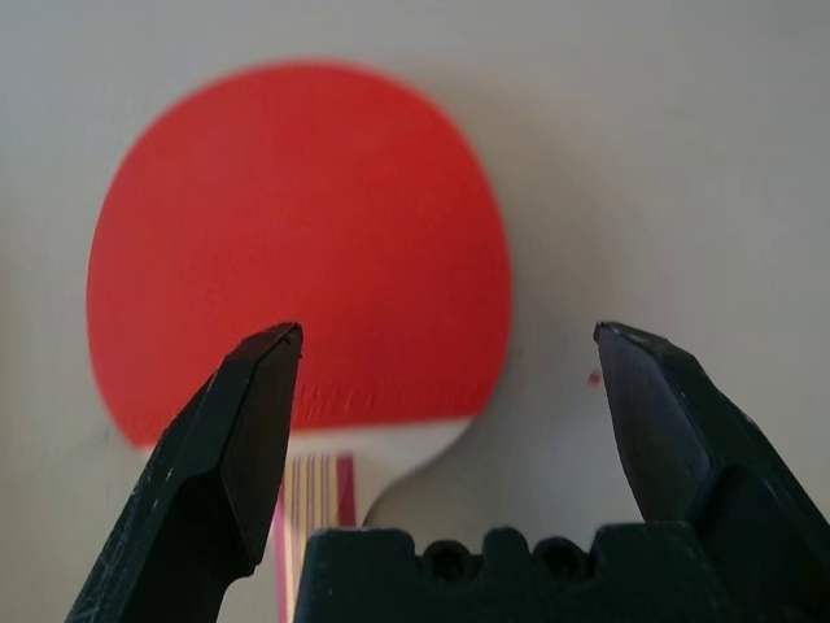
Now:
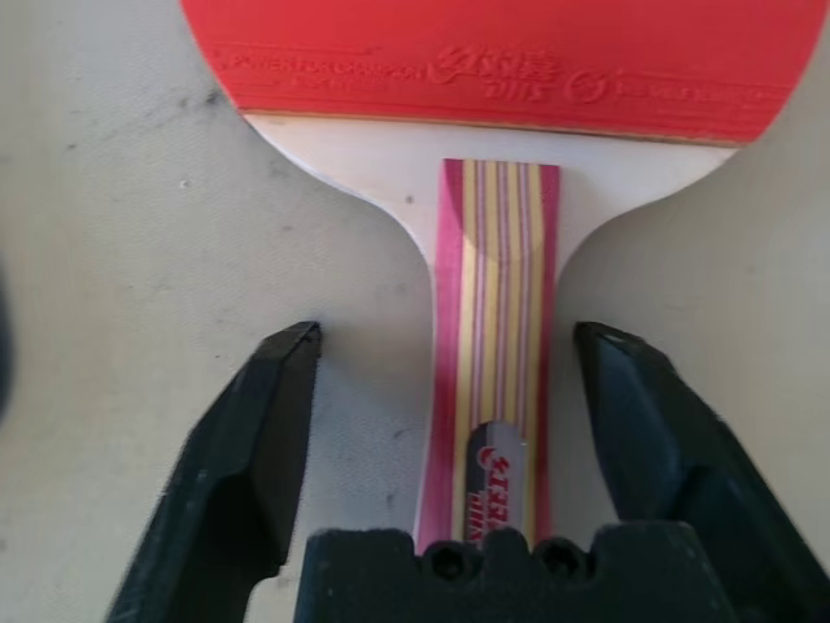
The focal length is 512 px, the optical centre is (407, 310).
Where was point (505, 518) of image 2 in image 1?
out of view
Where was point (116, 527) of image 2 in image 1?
out of view
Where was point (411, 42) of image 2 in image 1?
hidden
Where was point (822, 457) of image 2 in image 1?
out of view
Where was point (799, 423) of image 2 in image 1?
out of view
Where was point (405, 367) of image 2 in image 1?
out of view
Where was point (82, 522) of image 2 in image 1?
out of view
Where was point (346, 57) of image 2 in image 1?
hidden
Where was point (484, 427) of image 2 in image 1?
out of view
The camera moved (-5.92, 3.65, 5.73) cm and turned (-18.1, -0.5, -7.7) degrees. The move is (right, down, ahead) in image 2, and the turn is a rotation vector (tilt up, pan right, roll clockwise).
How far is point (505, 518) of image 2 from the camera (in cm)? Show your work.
In image 1: out of view, so can't triangulate
Depth ≈ 10.1 cm
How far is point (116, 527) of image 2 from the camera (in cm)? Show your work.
In image 1: out of view, so can't triangulate
Depth ≈ 11.7 cm
